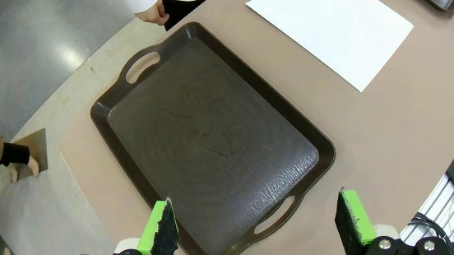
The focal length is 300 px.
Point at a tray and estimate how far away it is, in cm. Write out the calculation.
Location: (201, 134)
Endpoints: (148, 203), (264, 80)
Span in pixels = √((264 − 148)² + (203 − 80)²) = 169 px
True span ≈ 29.1 cm
Depth = focal length × true span ÷ span in pixels = 300 × 29.1 ÷ 169 = 51.7 cm
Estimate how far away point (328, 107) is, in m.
0.509
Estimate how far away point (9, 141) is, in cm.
163.1
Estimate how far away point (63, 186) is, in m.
1.444
